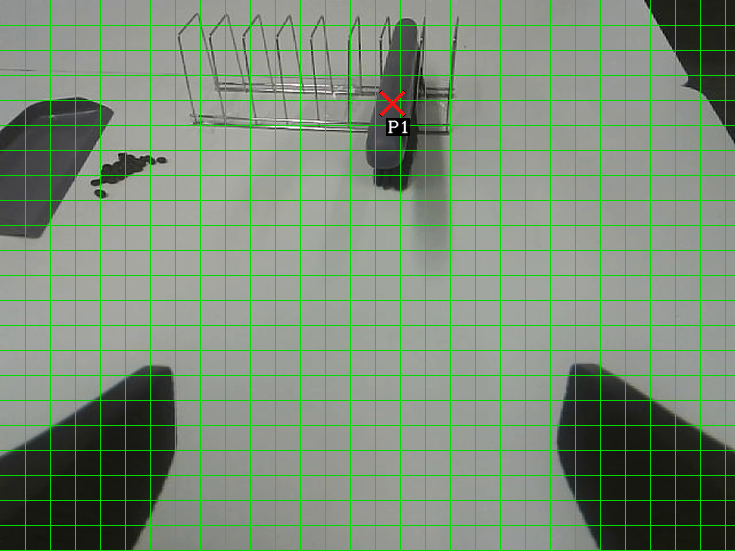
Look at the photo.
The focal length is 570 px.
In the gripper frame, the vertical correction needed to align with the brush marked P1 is 2.1 centimetres up.
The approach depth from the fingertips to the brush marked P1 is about 37.3 centimetres.
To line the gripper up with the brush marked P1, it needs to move 2.7 centimetres right.
